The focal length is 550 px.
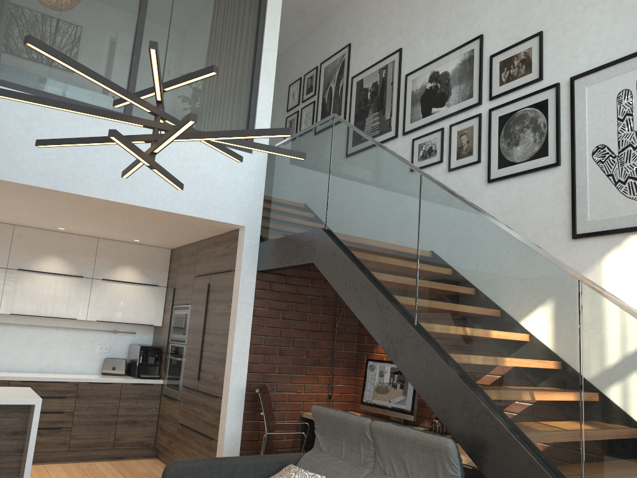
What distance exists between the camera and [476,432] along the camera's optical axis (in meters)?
2.74

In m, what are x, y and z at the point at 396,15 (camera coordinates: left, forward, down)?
(-0.84, 5.96, -2.42)

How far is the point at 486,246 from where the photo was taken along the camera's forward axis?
2937 mm

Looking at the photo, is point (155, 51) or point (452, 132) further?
point (452, 132)

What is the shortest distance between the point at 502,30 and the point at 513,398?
129 inches

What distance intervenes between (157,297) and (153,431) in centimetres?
152

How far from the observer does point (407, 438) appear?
115 inches

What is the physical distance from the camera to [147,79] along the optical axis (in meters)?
4.78

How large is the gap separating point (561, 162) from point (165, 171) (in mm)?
2977

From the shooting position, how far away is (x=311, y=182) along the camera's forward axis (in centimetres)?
460

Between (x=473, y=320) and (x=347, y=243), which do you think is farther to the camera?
(x=347, y=243)

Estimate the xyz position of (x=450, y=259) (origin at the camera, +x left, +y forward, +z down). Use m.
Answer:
(-0.75, 3.14, 0.12)

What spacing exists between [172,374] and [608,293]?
19.3 feet

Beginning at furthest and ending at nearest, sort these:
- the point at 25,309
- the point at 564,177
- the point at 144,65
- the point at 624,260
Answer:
the point at 25,309
the point at 144,65
the point at 564,177
the point at 624,260

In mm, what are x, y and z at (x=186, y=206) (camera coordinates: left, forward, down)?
(1144, 4796, -278)

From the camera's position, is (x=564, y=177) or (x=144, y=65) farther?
(x=144, y=65)

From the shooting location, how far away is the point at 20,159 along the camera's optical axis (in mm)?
4129

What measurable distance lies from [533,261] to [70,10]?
4.08m

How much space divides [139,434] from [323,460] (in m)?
3.38

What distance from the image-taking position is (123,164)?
14.9 ft

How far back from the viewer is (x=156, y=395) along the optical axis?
6.25 metres

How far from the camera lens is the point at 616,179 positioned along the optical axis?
358 centimetres

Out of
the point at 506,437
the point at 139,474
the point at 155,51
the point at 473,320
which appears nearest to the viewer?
the point at 155,51
